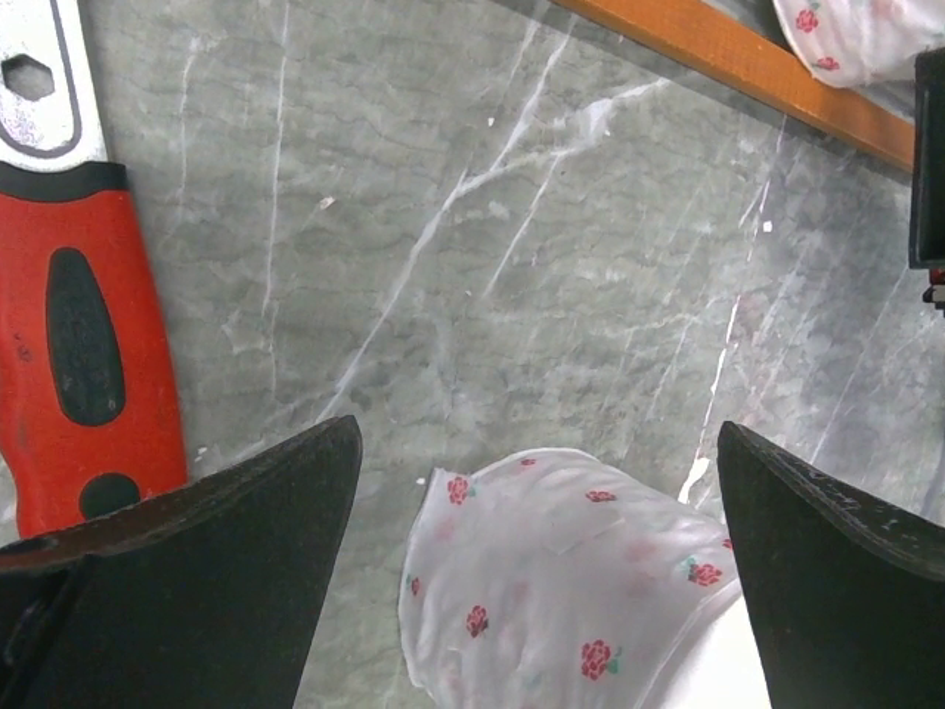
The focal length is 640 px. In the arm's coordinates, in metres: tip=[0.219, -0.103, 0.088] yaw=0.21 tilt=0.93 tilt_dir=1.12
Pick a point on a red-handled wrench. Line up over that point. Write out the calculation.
Red-handled wrench: at (64, 310)
Going straight down, the gripper lands at: (390, 372)
Error right in the picture ~ -0.083 m
Error up in the picture ~ 0.029 m
Picture right, in the arm's axes = (cos(yaw), sin(yaw)) = (cos(0.21), sin(0.21)) = (0.978, 0.208)
Picture up, in the arm's axes = (-sin(yaw), cos(yaw)) = (-0.208, 0.978)
Move = error right * picture right + error up * picture up = -0.083 * (0.978, 0.208) + 0.029 * (-0.208, 0.978) = (-0.087, 0.011) m
Goal = tip + move = (0.219, -0.103) + (-0.087, 0.011) = (0.132, -0.092) m
Distance to move = sqrt((-0.087)**2 + 0.011**2) = 0.088 m
Lined up to begin with (within 0.02 m)? 0.088 >= 0.02, so no
